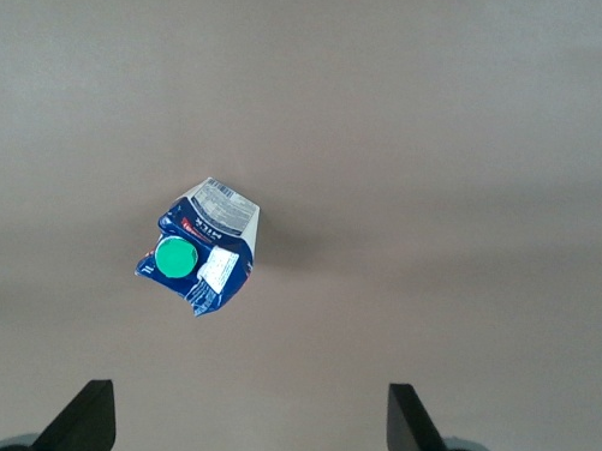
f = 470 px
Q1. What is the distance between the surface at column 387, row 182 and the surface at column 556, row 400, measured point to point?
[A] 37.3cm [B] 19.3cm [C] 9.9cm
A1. [A] 37.3cm

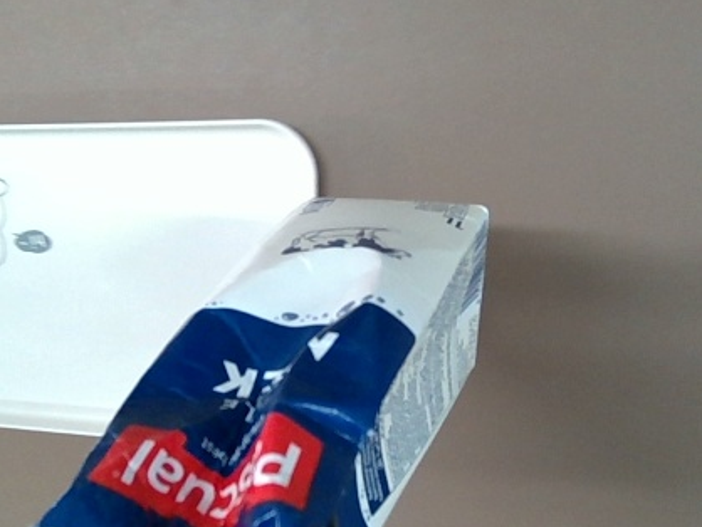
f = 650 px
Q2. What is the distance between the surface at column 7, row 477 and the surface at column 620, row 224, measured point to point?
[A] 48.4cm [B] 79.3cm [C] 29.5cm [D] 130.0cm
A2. [A] 48.4cm

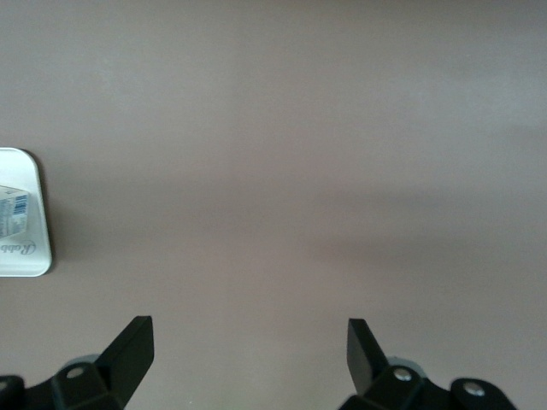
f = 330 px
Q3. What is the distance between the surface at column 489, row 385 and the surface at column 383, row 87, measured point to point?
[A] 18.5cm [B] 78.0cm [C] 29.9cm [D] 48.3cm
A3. [D] 48.3cm

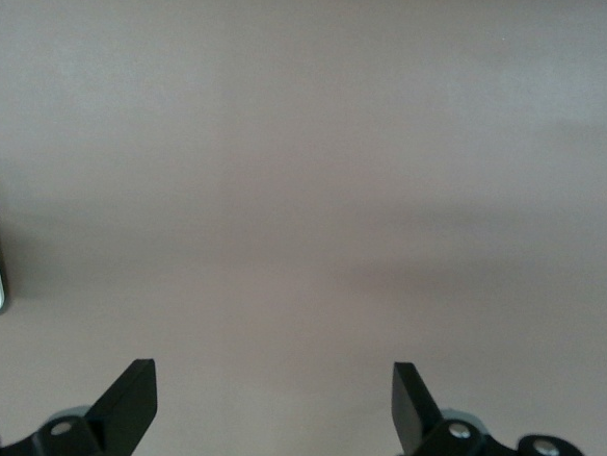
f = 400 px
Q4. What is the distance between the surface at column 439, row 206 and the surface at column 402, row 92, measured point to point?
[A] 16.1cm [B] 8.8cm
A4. [A] 16.1cm

